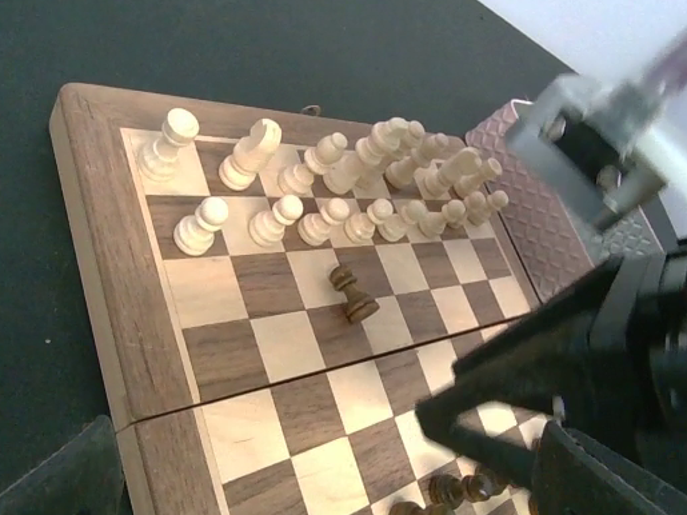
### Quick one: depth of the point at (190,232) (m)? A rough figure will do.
0.21 m

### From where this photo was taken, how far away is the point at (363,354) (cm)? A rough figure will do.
25 cm

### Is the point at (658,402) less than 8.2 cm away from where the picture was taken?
no

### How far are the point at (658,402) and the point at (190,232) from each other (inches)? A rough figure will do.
6 in

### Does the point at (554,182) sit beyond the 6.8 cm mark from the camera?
yes

